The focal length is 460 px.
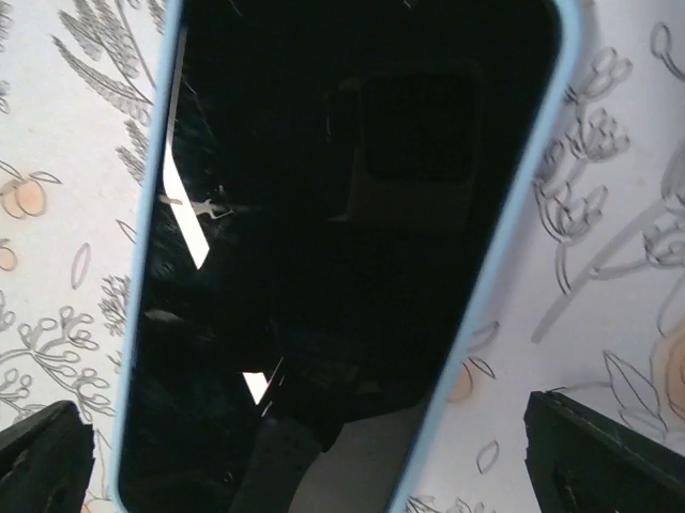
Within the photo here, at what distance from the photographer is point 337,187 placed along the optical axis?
10.4 centimetres

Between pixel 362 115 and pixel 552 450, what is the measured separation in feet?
0.255

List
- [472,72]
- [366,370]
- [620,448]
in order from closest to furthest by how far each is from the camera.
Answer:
1. [620,448]
2. [472,72]
3. [366,370]

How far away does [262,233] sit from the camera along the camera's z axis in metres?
0.108

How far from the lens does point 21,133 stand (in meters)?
0.107

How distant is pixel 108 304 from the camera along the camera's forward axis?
0.118 m

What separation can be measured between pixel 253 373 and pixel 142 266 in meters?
0.040

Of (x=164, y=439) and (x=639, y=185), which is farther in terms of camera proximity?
(x=164, y=439)

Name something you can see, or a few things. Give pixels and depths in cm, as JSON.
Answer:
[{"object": "light blue case", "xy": [513, 192], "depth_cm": 10.1}, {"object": "phone", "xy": [325, 214], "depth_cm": 10.6}]

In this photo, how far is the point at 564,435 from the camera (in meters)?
0.089

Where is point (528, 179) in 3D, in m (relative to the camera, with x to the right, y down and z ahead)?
(0.039, -0.016, 0.100)

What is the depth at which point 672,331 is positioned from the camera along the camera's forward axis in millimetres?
106

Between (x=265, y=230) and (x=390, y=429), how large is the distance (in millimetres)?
60

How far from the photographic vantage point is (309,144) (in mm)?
102

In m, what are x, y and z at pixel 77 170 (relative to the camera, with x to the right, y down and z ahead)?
(-0.066, -0.021, 0.108)

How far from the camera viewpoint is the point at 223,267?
0.366 feet

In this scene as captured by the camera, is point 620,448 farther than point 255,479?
No

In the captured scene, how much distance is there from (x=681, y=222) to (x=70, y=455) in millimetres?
133
